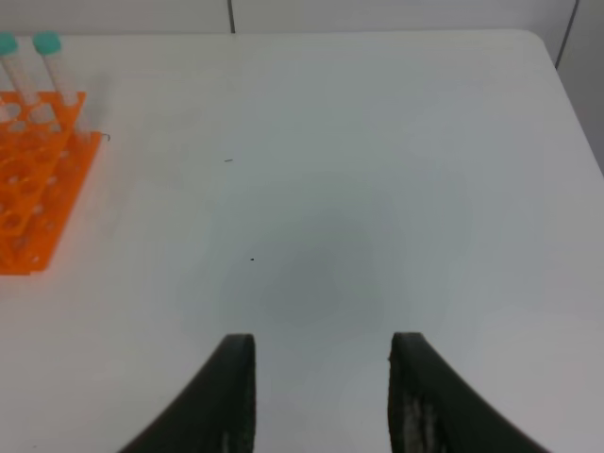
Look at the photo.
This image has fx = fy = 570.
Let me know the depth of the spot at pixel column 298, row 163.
54.3 centimetres.
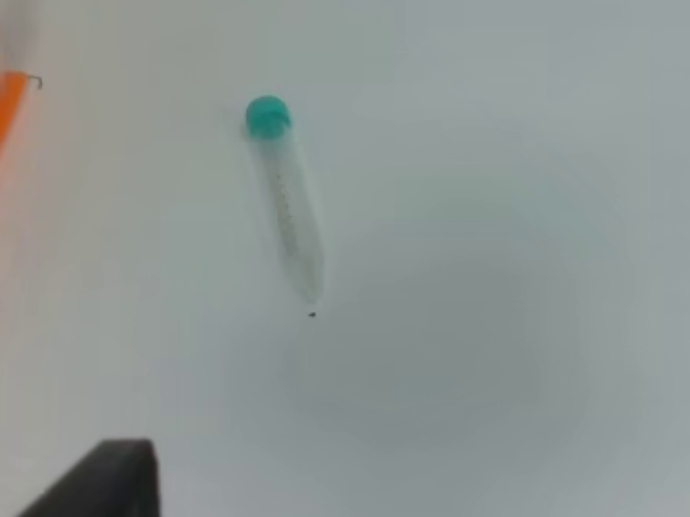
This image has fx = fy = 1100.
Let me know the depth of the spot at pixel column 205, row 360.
46.0 centimetres.
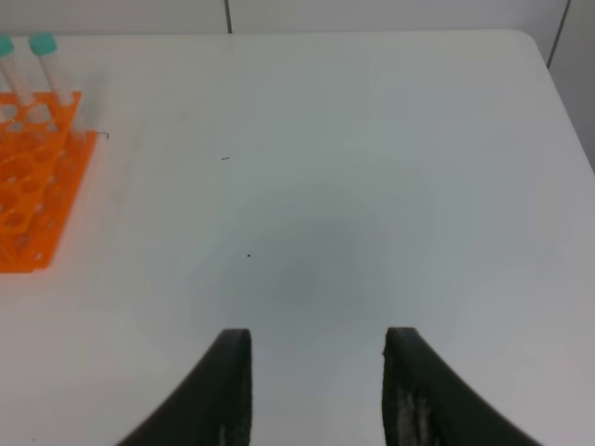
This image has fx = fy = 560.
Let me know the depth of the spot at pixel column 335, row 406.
38.1 centimetres.
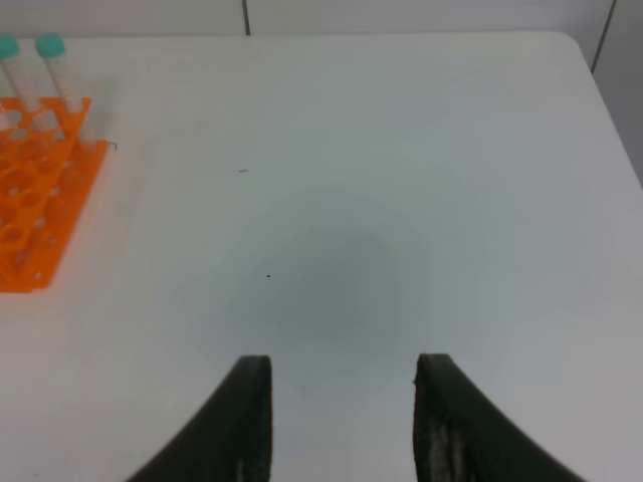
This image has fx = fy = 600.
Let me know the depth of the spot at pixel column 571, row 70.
63.7 centimetres.
